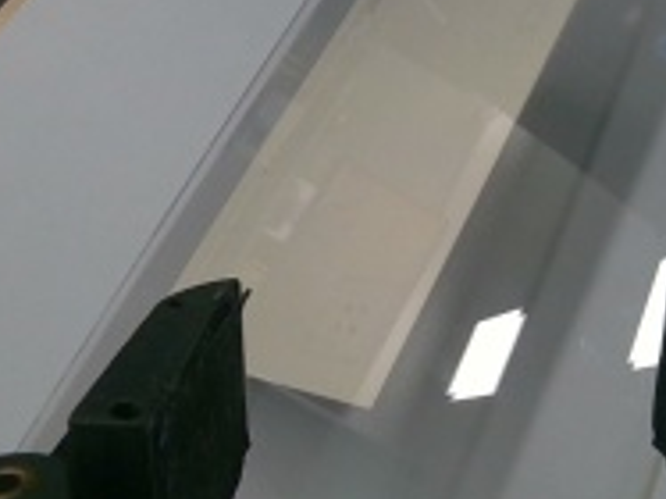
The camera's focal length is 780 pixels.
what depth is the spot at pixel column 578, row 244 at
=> About 25.4 cm.
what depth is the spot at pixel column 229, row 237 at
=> About 31.6 cm.
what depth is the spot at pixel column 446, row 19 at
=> About 33.4 cm.
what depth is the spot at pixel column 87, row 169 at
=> About 37.7 cm.
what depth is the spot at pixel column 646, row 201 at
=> About 25.4 cm.
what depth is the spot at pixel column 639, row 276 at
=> About 24.0 cm.
